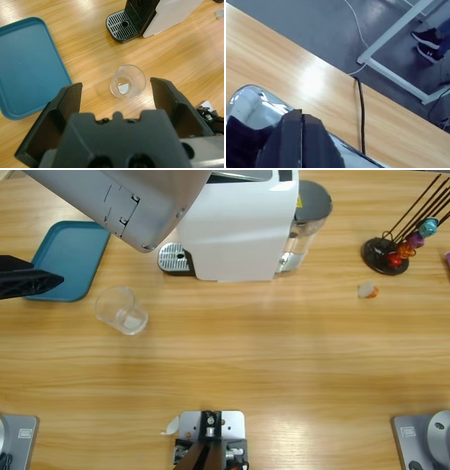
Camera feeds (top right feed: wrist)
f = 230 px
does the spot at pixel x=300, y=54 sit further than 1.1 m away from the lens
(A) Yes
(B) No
(B) No

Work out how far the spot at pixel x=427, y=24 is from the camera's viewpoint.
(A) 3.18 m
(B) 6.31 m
(A) 3.18 m

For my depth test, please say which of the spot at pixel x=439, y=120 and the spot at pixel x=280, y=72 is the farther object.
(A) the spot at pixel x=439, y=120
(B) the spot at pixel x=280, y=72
(A) the spot at pixel x=439, y=120

